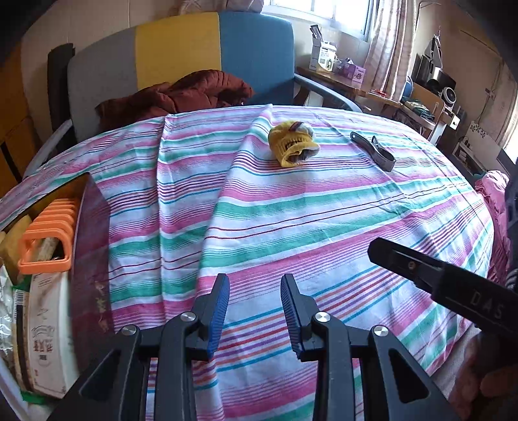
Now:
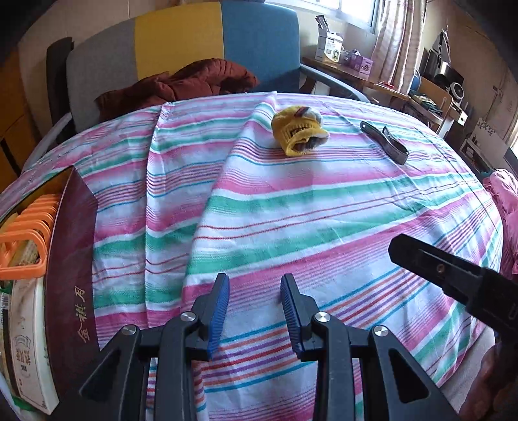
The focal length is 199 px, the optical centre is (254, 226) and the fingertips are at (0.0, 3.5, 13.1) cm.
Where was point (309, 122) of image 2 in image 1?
[301, 136]
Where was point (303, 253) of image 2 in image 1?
[297, 250]
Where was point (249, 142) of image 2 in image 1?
[249, 155]
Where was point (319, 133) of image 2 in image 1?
[310, 146]
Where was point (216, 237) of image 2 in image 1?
[223, 237]
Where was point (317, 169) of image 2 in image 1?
[309, 178]
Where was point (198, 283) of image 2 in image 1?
[211, 275]
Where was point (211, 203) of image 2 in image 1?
[218, 208]
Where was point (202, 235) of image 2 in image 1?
[212, 235]
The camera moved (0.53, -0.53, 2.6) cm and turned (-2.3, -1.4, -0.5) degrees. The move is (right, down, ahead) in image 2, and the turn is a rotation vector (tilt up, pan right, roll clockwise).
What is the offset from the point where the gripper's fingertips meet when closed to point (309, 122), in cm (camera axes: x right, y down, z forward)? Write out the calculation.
Match in image 1: (301, 136)
Lens distortion: too large to triangulate
Depth by eye ≈ 19.6 cm
Right of the camera ≈ 6.1 cm
Down from the camera ≈ -11.6 cm
From the fingertips = (right, down, depth) − fingertips = (6.1, -11.6, 19.6) − (0.0, 3.5, 13.1) = (6.1, -15.1, 6.5) cm
Between the fingers? no
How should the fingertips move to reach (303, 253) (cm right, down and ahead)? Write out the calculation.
Match in image 1: (297, 250)
Lens distortion: small
Without the rotation = (297, 250) rotated by (2.3, 1.4, 0.5) degrees = (302, 242)
Parallax in y = 242 − 253 = -11 px
Pixels from centre = 242 − 226 = 16 px
Depth = (focal length × move down − pixels from centre × move ahead) ÷ parallax = (199 × (-0.53) − 16 × 2.6) ÷ (-11) = (-105.47 − 41.6) ÷ (-11) = -147.07 ÷ (-11) = 13.4 cm
Right of the camera = (x − centre x) × depth ÷ focal length = (303 − 254) × 13.4 ÷ 199 = 3.3 cm
Down from the camera = (y − centre y) × depth ÷ focal length = (253 − 226) × 13.4 ÷ 199 = 1.8 cm
From the fingertips = (right, down, depth) − fingertips = (3.3, 1.8, 13.4) − (0.0, 3.5, 13.1) = (3.3, -1.7, 0.3) cm
Between the fingers? maybe
